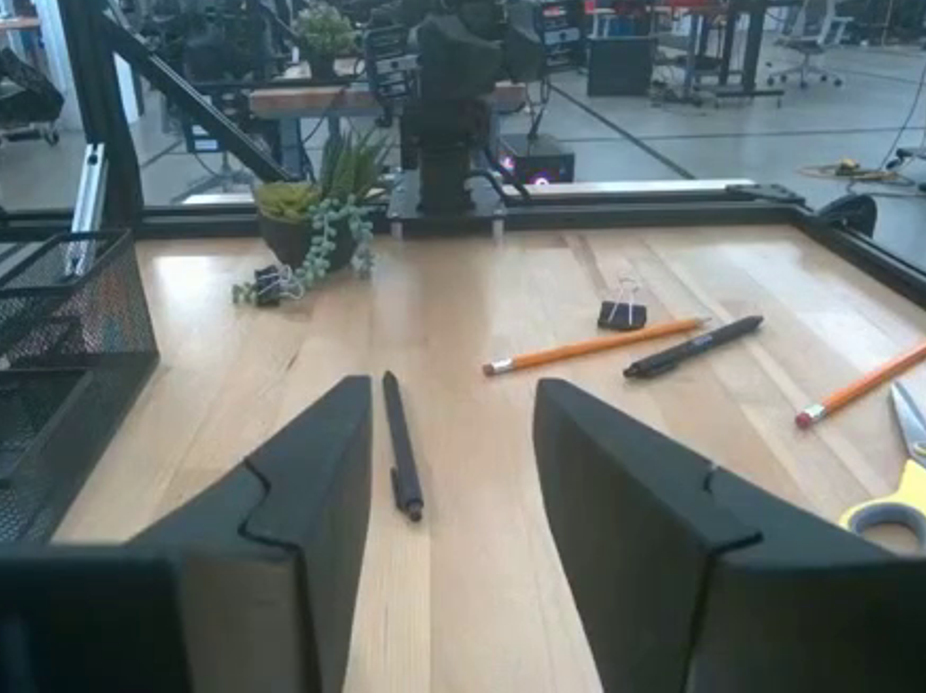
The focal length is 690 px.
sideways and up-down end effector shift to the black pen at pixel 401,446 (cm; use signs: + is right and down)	(0, 15)
